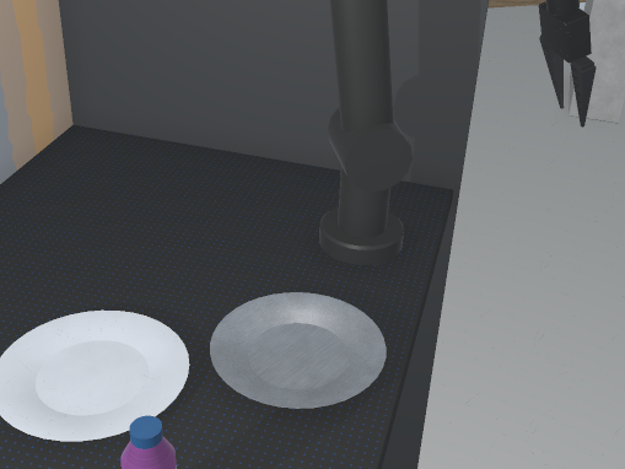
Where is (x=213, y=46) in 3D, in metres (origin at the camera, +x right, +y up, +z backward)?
(-0.169, 0.321, -1.456)

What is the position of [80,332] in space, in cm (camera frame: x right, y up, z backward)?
(-29.5, -12.4, -110.9)

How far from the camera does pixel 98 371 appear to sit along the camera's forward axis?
105.7cm

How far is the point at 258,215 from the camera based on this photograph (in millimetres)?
1379

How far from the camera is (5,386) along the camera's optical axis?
3.343 feet

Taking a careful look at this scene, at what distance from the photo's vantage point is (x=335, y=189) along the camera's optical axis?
1459 mm

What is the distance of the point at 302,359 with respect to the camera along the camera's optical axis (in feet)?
3.570

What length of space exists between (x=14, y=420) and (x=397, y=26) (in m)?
0.807

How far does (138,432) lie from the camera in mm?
807

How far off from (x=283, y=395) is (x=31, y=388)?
296 millimetres

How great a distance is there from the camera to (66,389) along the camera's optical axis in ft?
3.374

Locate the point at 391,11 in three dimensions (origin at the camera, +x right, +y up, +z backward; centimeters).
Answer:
(12.4, 35.3, -134.0)

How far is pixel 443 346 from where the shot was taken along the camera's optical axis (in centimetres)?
234.8

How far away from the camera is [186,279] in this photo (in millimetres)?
1227

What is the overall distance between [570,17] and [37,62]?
87.8 centimetres
